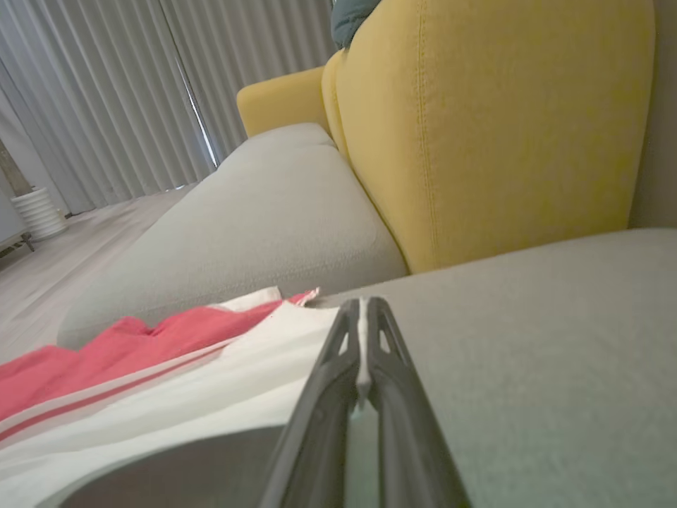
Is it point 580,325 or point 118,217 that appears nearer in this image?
point 580,325

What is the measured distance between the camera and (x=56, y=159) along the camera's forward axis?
11.172 ft

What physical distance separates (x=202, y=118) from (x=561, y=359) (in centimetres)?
375.8

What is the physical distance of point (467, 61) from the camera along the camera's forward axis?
1.194ft

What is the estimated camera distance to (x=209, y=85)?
10.919 ft

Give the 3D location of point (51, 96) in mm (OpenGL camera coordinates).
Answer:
(-2499, 1370, -3198)

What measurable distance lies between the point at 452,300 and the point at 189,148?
3706mm

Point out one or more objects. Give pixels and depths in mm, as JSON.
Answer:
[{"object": "yellow back cushion", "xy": [489, 127], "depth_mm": 386}]

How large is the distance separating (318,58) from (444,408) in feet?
11.95

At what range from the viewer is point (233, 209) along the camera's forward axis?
0.76 meters

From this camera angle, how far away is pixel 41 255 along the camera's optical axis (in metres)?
2.51

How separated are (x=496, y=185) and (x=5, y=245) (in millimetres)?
3225

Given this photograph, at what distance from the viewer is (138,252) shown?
2.261 ft

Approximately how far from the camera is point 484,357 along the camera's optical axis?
21.7cm

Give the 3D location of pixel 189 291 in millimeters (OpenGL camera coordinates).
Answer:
(-219, -55, -524)

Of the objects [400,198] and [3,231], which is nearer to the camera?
[400,198]

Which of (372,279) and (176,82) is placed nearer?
(372,279)

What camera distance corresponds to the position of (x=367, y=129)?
27.83 inches
